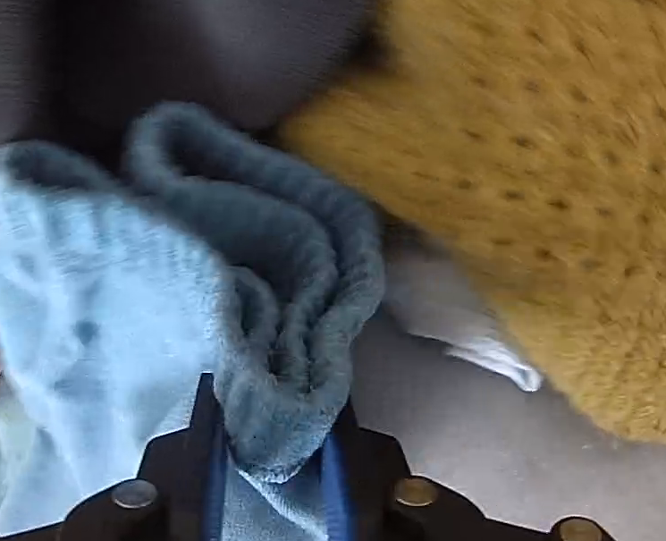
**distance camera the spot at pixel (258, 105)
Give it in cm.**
Around 13.0 cm.

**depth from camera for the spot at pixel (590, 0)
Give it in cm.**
10.0 cm, roughly.

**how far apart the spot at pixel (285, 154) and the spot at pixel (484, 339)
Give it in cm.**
About 7.1 cm, straight-line.

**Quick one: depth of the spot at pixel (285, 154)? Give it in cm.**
Roughly 13.1 cm.

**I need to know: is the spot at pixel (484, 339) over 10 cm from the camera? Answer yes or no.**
yes

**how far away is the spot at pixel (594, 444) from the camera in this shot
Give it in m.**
Close to 0.133 m.

